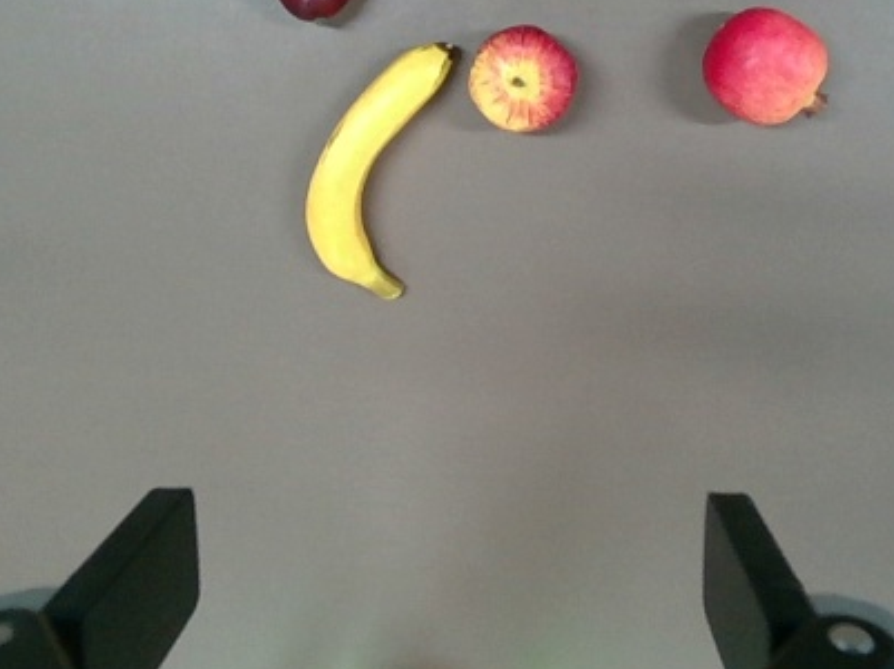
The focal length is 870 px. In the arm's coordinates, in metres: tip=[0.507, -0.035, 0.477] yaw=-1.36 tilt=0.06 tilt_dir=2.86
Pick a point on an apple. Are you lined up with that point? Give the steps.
Apple: at (525, 68)
Going straight down, the gripper lands at: (510, 200)
Error right in the image: about 0.013 m
Error up in the image: about 0.095 m
Image right, in the arm's axes = (cos(yaw), sin(yaw)) = (cos(-1.36), sin(-1.36)) = (0.209, -0.978)
Image up, in the arm's axes = (-sin(yaw), cos(yaw)) = (0.978, 0.209)
Move = error right * image right + error up * image up = 0.013 * (0.209, -0.978) + 0.095 * (0.978, 0.209) = (0.096, 0.007) m
Target = tip + move = (0.507, -0.035) + (0.096, 0.007) = (0.603, -0.028) m
Distance to move = sqrt(0.096^2 + 0.007^2) = 0.096 m
Lined up (within 0.02 m)? 0.096 >= 0.02, so no
